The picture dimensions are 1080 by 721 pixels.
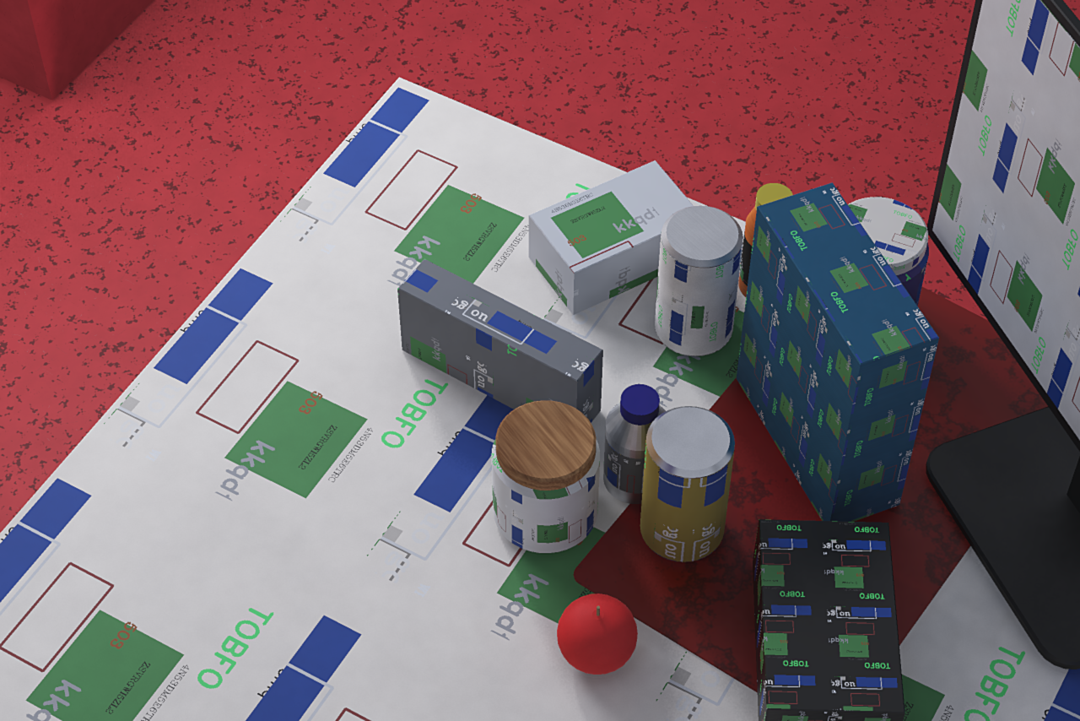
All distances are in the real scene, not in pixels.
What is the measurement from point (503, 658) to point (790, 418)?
296mm

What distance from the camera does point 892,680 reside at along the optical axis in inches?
60.54

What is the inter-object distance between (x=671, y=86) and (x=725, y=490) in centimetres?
153.3

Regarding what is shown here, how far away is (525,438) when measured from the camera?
1.62m

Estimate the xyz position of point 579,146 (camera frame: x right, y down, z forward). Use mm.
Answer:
(55, -298, 2996)

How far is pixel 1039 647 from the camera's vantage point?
161.8cm

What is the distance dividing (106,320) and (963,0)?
134.0 centimetres

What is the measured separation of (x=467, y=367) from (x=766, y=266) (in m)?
0.27

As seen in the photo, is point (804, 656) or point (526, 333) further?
point (526, 333)

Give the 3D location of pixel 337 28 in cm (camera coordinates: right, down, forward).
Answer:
(-29.6, -48.6, 314.3)

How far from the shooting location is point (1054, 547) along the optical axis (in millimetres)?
1670

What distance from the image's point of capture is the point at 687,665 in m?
1.62

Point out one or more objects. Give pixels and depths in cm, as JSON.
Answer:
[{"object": "jar", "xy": [545, 476], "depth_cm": 160.3}, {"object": "box", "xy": [826, 622], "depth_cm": 156.7}]

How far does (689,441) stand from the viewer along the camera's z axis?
62.75 inches

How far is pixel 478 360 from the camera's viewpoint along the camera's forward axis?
1744 millimetres

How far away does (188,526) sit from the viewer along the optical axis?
5.559ft

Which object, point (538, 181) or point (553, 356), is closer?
point (553, 356)

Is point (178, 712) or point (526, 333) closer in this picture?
point (178, 712)
